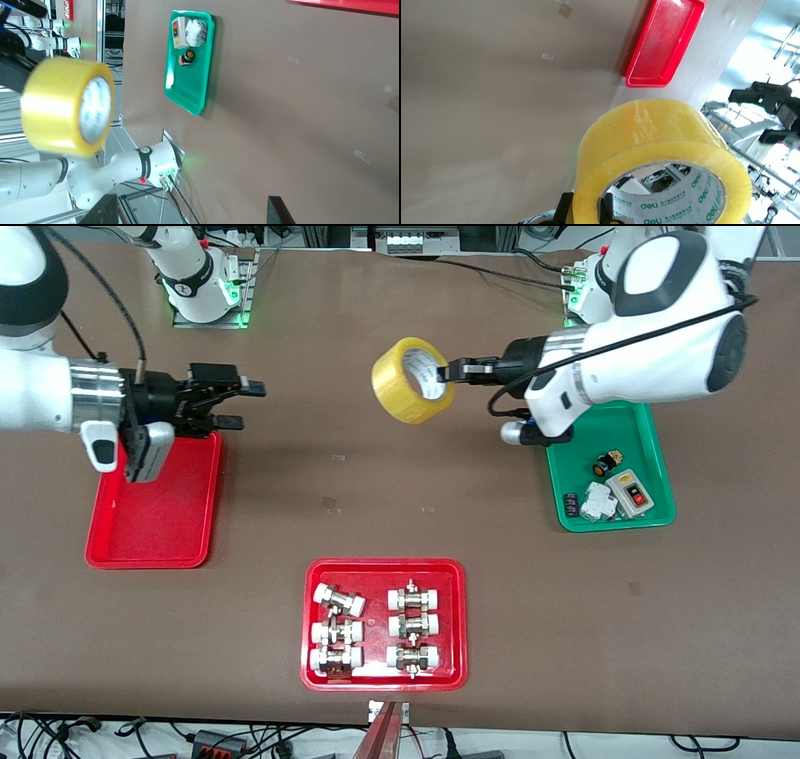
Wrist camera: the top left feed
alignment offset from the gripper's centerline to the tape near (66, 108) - left 11.8 cm / up 5.3 cm
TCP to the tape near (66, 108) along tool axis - 6.7 cm
